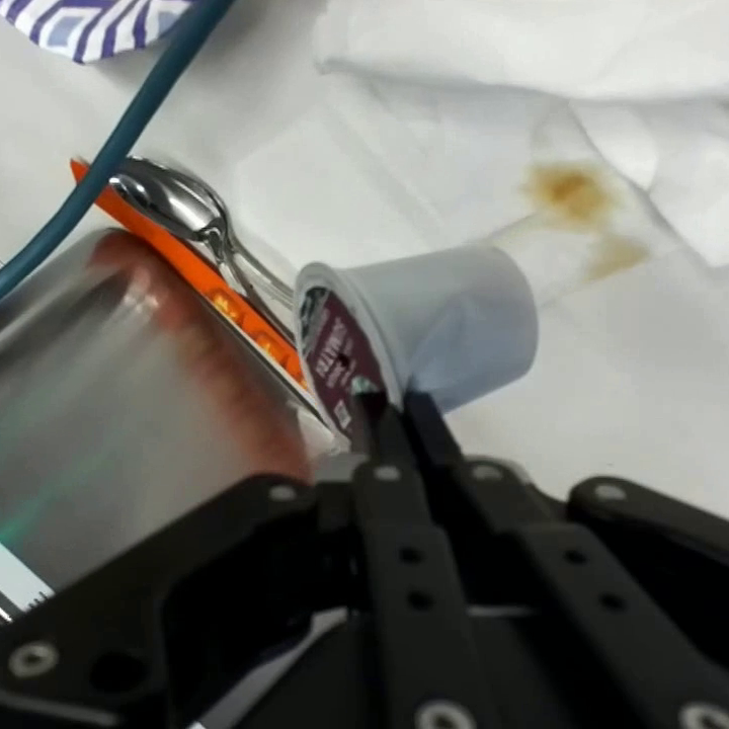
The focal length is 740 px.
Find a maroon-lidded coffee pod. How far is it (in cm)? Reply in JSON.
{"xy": [418, 322], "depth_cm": 16.7}
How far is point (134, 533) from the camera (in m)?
0.295
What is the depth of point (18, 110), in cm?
35.4
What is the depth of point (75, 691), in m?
0.083
